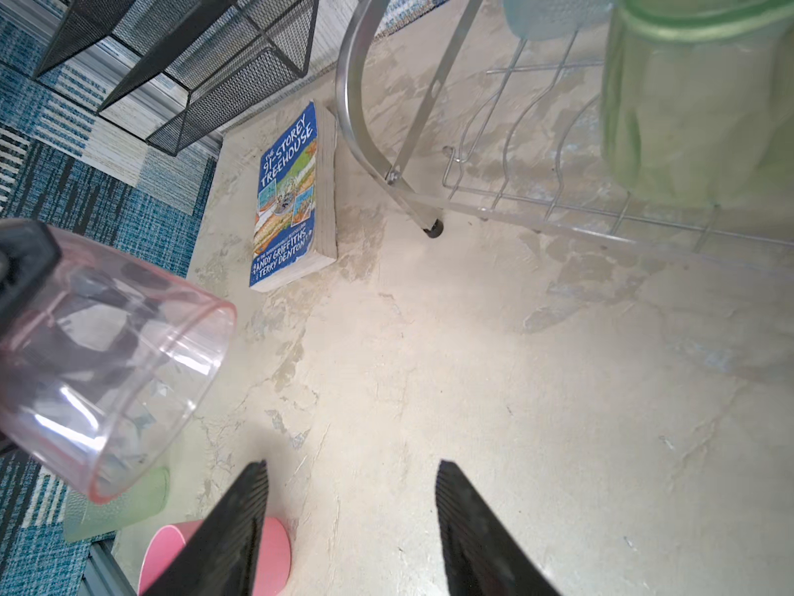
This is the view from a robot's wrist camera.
Suppose a coordinate system puts the opaque pink cup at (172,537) at a lower x than the blue book. Toward which image side, right or left, does x increase? right
If the image's left-right axis were kept as is, which side of the blue book would the opaque pink cup be on: left or right? left
